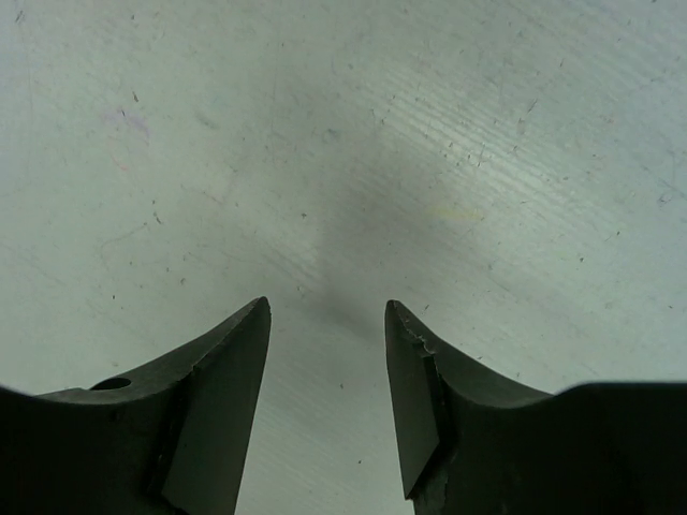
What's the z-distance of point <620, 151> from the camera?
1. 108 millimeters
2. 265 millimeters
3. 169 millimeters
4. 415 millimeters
3
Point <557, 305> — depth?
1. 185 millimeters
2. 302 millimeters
1
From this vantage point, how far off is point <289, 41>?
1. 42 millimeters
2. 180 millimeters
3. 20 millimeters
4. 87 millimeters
2
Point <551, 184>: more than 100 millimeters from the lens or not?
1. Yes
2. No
1
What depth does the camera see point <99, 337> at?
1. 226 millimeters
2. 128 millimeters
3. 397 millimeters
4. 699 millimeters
1
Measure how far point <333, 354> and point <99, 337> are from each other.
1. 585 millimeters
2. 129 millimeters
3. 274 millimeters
2
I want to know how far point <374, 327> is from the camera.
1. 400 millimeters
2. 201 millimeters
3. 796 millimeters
2
